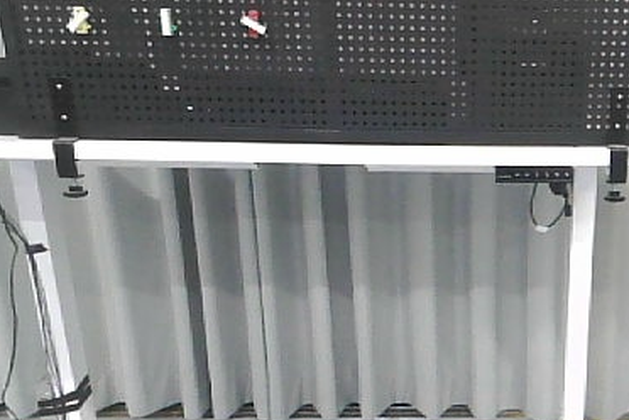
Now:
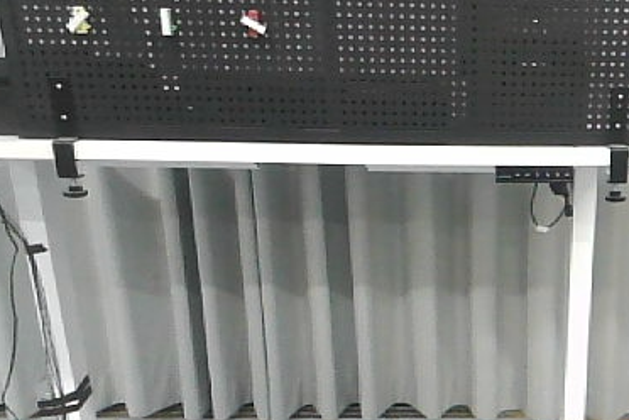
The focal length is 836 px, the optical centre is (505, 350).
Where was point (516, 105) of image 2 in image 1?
[516, 106]
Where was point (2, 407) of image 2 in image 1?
[2, 406]
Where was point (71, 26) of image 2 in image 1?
[72, 26]
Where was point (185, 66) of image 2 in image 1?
[185, 67]
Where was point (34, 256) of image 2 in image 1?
[34, 256]
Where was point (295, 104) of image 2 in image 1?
[295, 104]
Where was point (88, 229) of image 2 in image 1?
[89, 229]
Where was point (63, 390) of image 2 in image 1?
[63, 389]
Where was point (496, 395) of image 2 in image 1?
[495, 395]
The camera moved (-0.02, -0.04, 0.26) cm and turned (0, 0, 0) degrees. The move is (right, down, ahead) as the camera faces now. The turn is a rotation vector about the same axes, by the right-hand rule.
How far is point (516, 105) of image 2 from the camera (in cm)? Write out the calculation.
Match in image 1: (516, 106)
Lens distortion: small
With the camera's turn undone = (516, 106) rotated by (0, 0, 0) degrees = (516, 106)
Parallax in y = 106 - 105 = 1 px, too small to triangulate
Estimated depth ≈ 134.4 cm
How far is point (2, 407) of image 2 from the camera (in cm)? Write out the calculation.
Match in image 1: (2, 406)
Lens distortion: small
With the camera's turn undone = (2, 406) rotated by (0, 0, 0) degrees = (2, 406)
Parallax in y = 406 - 407 = -1 px, too small to triangulate
Estimated depth ≈ 222.6 cm
